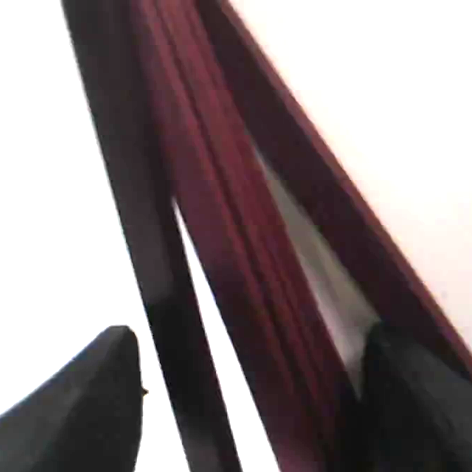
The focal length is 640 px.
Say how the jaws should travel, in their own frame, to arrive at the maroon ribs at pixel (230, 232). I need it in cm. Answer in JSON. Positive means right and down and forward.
{"right_cm": 0, "down_cm": -3, "forward_cm": -1}
